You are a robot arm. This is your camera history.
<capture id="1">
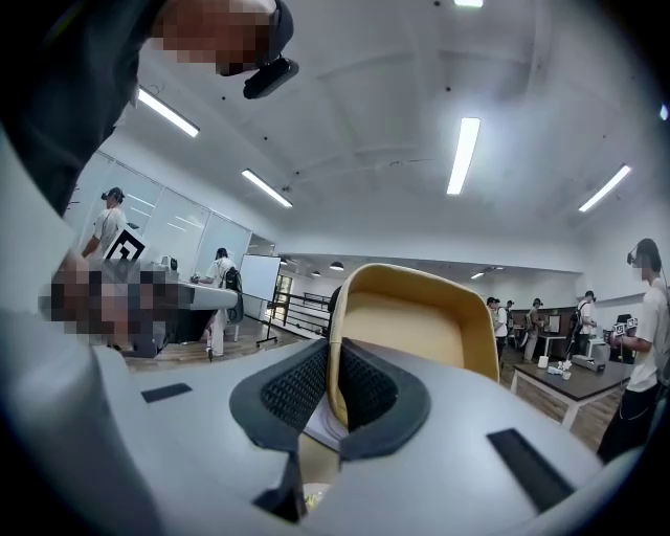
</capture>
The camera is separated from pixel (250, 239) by 14.4ft.
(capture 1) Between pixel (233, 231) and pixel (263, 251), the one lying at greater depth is pixel (263, 251).
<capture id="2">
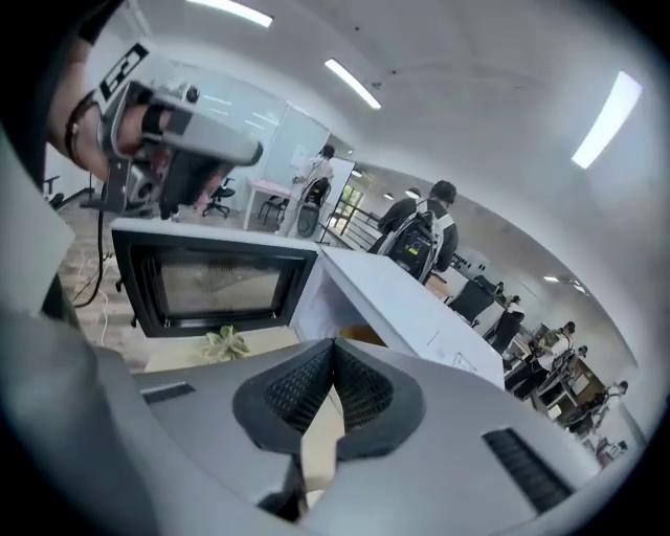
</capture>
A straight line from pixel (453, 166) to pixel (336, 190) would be 7.7ft long.
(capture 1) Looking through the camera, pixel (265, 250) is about 16.0ft away.
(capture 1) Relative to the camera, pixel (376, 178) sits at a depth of 10.6ft.
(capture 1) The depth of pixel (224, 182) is 10.4ft.
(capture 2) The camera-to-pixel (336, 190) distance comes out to 9.7ft.
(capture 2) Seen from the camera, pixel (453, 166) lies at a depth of 7.7ft.
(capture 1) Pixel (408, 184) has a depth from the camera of 10.4ft.
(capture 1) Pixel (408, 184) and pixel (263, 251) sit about 15.0ft from each other.
